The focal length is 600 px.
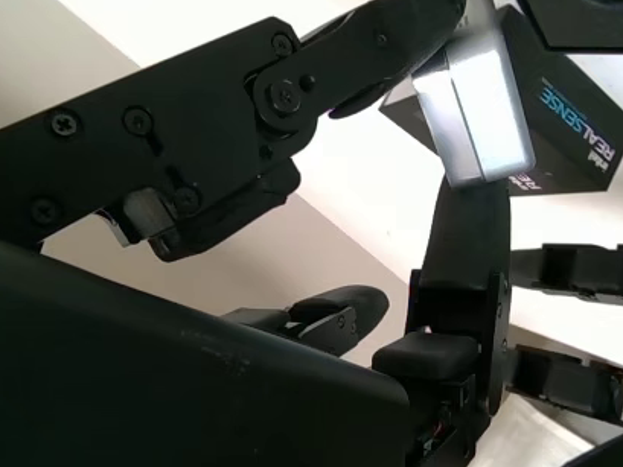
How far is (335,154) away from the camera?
603 mm

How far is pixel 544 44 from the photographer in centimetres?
20.3

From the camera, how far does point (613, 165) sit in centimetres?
27.6

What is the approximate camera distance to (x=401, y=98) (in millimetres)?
306

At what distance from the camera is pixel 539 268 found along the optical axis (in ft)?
1.00

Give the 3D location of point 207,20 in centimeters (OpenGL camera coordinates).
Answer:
(-7.9, 16.5, -46.9)

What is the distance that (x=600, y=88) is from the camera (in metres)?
0.27

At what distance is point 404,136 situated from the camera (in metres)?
0.46

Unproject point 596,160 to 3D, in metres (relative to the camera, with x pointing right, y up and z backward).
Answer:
(0.135, 0.035, -0.273)

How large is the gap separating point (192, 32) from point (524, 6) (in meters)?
0.37

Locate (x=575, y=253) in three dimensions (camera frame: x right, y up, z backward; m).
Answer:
(0.130, -0.010, -0.285)

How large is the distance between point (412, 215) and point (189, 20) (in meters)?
0.30

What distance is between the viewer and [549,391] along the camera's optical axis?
0.26 meters

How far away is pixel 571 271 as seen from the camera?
283 millimetres
